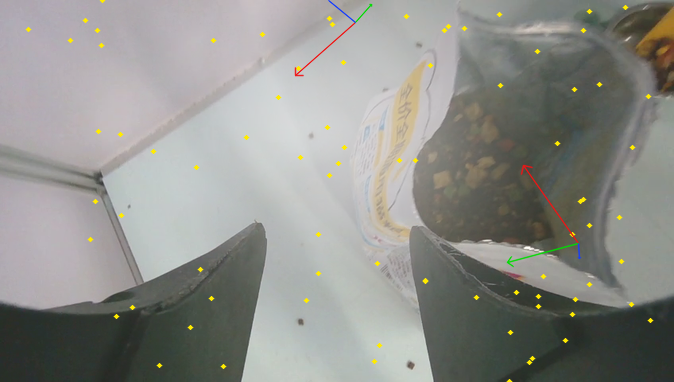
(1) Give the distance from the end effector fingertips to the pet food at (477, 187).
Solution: 274 mm.
